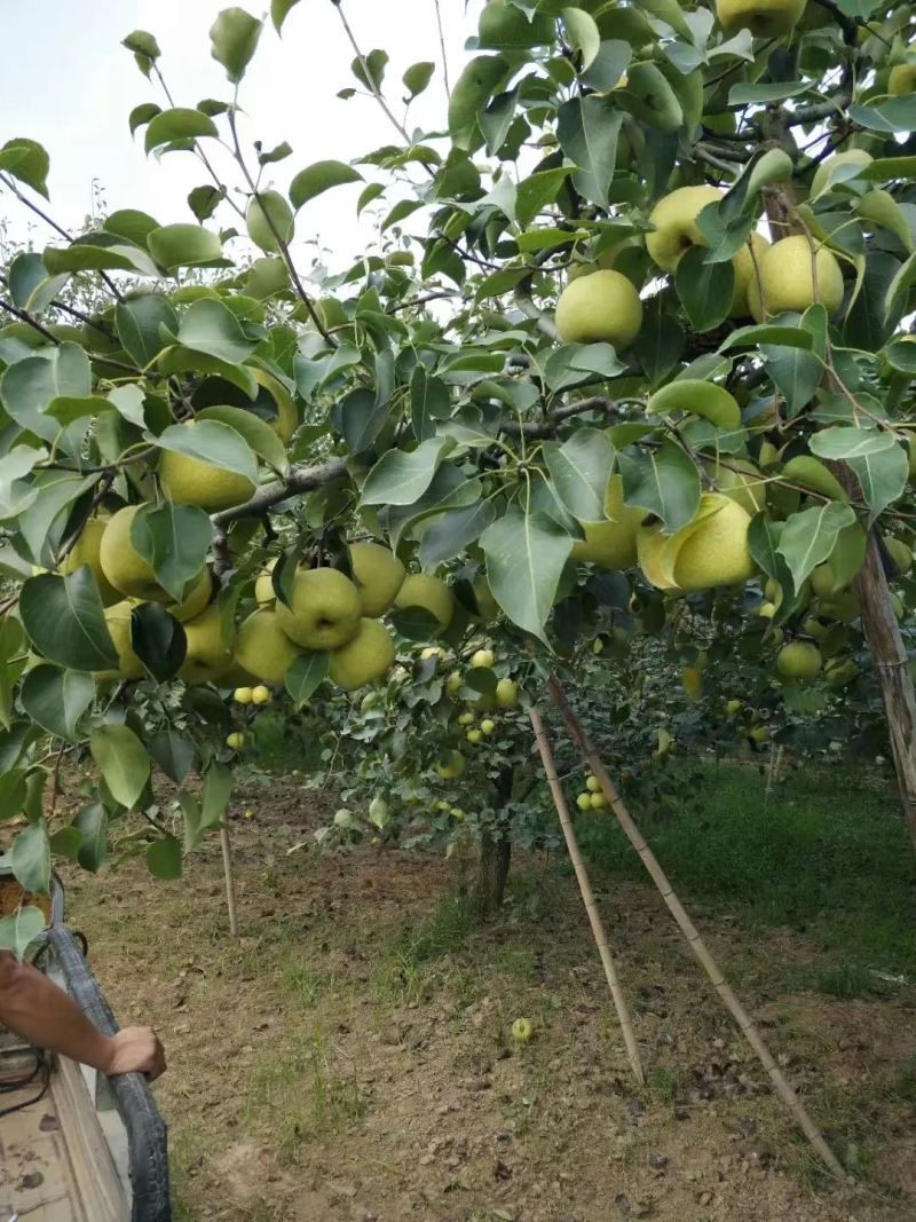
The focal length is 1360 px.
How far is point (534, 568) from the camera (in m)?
1.105
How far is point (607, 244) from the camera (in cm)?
135.1
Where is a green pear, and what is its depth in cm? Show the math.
Location: (322, 608)
Edges: (297, 644), (345, 576)
Apparent size = √((345 - 297)² + (644 - 576)²) = 83 px
Actual size ≈ 8.1 cm
Distance = focal length × actual size / apparent size = 1360 × 8.1 / 83 = 132.7 cm
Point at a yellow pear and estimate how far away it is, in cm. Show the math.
Location: (699, 549)
Edges: (642, 569), (747, 530)
Apparent size = √((747 - 642)² + (569 - 530)²) = 112 px
Actual size ≈ 10.1 cm
Distance = focal length × actual size / apparent size = 1360 × 10.1 / 112 = 122.6 cm
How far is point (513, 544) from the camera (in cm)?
113.4
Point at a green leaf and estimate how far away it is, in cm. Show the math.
Location: (526, 566)
Edges: (522, 512), (534, 636)
Apparent size = √((534 - 522)² + (636 - 512)²) = 125 px
Actual size ≈ 10.2 cm
Distance = focal length × actual size / apparent size = 1360 × 10.2 / 125 = 111.0 cm
